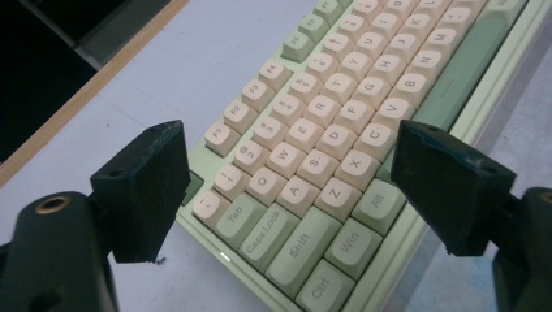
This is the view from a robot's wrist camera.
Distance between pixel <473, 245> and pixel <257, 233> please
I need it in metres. 0.092 m
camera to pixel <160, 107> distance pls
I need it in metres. 0.283 m
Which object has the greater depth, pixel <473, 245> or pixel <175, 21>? Pixel <175, 21>
